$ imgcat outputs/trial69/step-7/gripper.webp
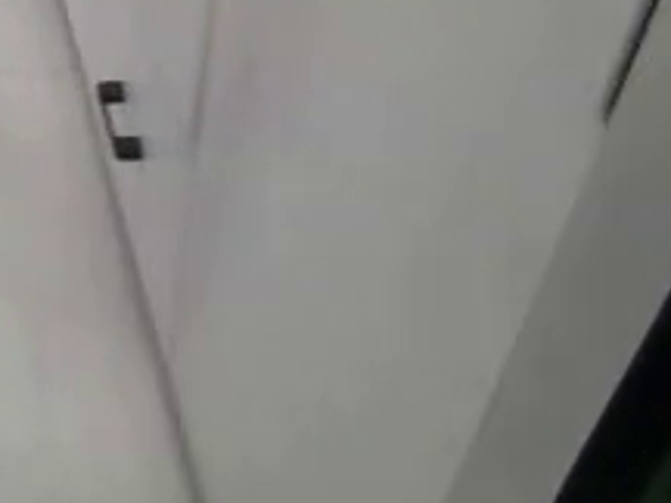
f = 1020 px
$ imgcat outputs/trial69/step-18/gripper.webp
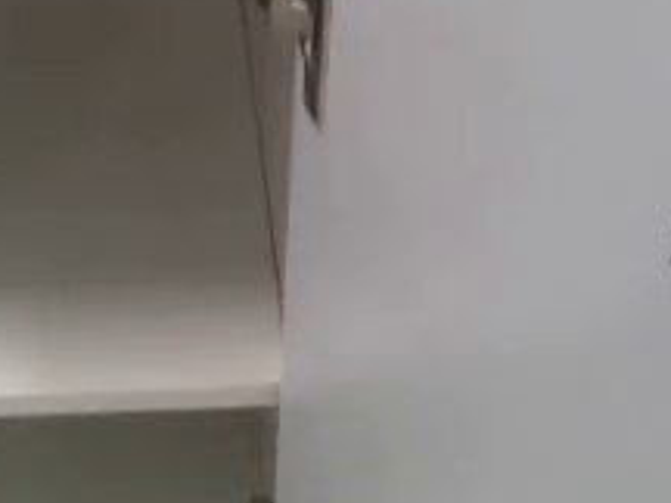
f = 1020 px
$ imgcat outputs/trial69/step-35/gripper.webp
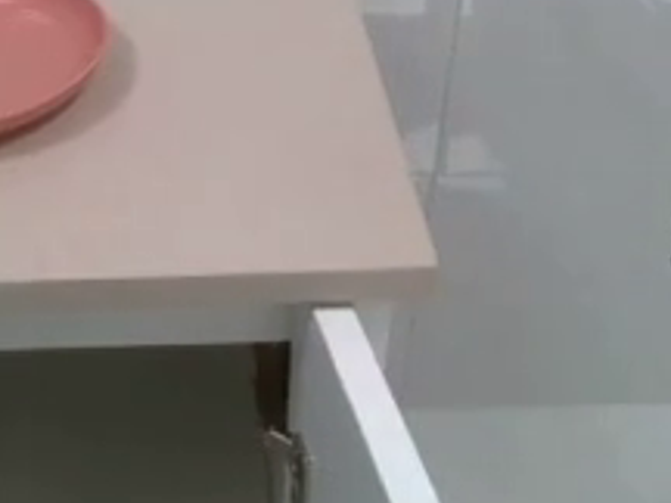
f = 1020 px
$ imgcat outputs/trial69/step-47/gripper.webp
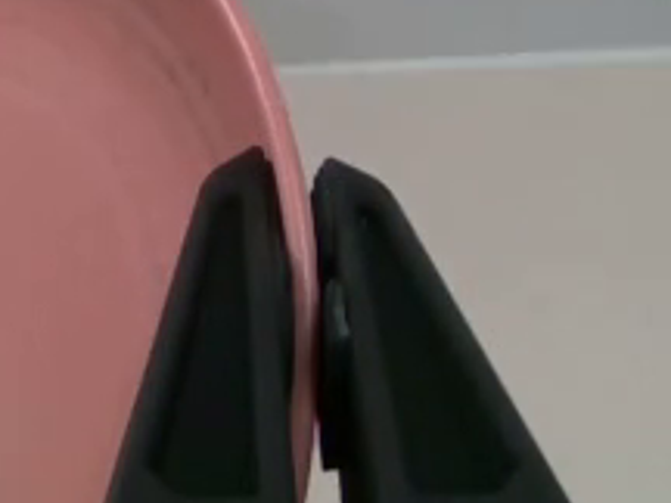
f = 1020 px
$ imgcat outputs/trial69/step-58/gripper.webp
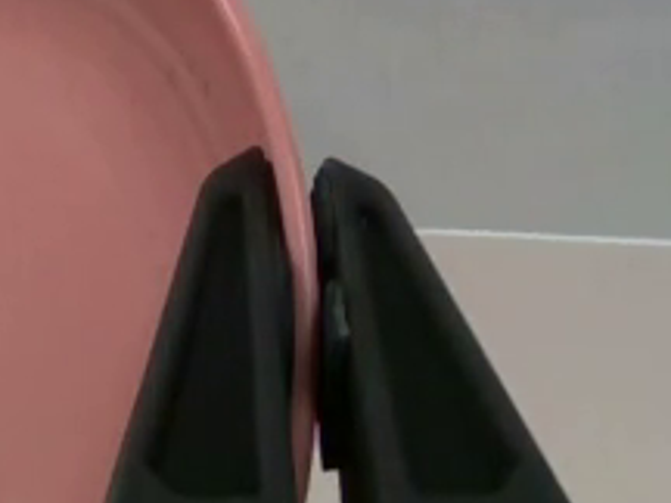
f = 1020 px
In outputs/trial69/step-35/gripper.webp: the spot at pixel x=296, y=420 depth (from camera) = 47 cm.
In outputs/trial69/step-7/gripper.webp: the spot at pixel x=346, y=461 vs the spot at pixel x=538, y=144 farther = The spot at pixel x=346, y=461.
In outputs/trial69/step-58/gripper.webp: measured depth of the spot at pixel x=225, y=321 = 9 cm.
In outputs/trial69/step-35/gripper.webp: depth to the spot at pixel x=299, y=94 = 50 cm.
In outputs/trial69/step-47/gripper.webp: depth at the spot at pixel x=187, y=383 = 9 cm.
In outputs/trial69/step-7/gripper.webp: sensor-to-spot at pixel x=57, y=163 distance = 107 cm.
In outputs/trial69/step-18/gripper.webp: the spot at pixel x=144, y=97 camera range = 71 cm.
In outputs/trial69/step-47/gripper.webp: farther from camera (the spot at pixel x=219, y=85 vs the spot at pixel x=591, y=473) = The spot at pixel x=591, y=473.
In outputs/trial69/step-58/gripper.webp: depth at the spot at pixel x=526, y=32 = 72 cm.
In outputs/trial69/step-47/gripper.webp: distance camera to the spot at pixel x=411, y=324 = 10 cm.
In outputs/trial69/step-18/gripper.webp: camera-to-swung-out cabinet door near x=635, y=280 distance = 18 cm.
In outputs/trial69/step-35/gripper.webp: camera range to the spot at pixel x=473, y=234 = 125 cm.
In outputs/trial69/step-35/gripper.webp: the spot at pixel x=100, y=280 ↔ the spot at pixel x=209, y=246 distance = 5 cm.
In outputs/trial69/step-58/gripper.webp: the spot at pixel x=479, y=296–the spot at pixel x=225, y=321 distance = 65 cm.
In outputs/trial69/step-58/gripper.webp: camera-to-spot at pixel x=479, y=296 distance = 74 cm.
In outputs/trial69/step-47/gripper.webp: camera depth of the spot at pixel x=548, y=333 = 52 cm.
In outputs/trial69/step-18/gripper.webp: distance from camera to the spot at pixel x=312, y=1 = 36 cm.
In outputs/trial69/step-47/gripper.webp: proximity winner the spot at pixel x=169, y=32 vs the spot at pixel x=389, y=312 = The spot at pixel x=389, y=312.
